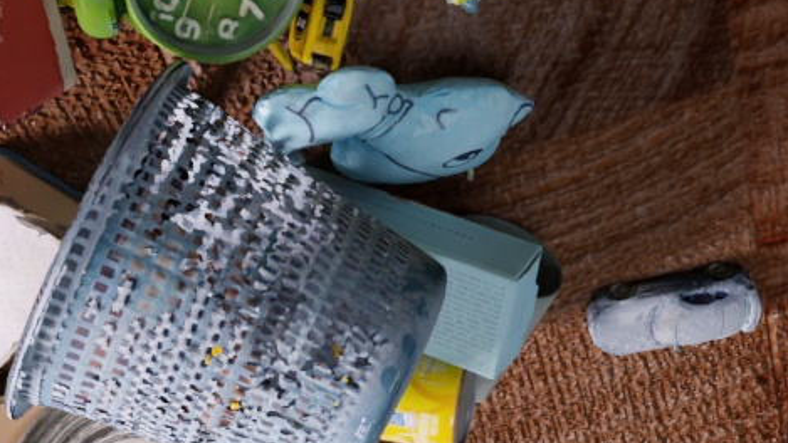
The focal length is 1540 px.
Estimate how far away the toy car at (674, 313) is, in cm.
109.5
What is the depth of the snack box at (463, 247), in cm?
96.7
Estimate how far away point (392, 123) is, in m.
0.914
